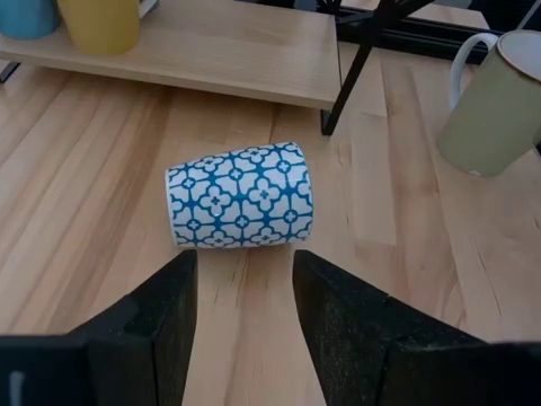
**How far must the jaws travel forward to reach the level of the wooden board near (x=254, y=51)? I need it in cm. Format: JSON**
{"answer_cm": 37.7}

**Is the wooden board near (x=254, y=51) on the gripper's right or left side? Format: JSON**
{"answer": "right"}

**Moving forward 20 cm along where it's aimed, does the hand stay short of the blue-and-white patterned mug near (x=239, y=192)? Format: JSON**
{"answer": false}

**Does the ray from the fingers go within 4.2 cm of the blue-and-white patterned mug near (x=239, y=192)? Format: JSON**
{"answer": true}

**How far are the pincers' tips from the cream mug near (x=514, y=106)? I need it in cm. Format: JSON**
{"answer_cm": 36.0}

